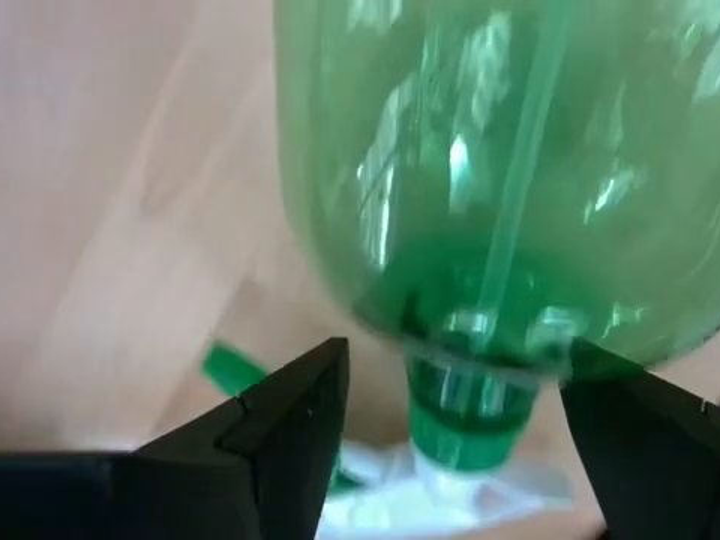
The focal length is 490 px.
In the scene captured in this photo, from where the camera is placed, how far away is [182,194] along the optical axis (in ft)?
0.47

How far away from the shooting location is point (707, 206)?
0.13 meters

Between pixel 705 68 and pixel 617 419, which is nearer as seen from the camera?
pixel 617 419

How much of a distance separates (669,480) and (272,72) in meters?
0.13

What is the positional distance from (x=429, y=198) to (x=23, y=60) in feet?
0.39

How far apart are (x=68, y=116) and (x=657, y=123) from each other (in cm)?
16.3

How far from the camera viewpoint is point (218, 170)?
14.2 cm

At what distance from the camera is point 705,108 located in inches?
4.77

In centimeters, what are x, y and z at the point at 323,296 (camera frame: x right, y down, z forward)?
(-1.0, 0.8, 14.6)

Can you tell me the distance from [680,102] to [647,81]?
0.01 meters

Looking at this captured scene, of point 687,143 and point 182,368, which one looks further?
point 182,368

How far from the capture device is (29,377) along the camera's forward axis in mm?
165

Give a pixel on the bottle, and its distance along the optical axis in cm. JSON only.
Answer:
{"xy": [554, 197], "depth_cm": 12.9}

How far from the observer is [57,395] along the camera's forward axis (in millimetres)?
165

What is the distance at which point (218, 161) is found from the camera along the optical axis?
0.14 meters

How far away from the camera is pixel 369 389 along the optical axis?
0.15m

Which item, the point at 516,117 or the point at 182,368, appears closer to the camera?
the point at 516,117

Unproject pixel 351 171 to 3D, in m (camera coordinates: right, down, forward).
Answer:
(-0.002, -0.027, 0.137)
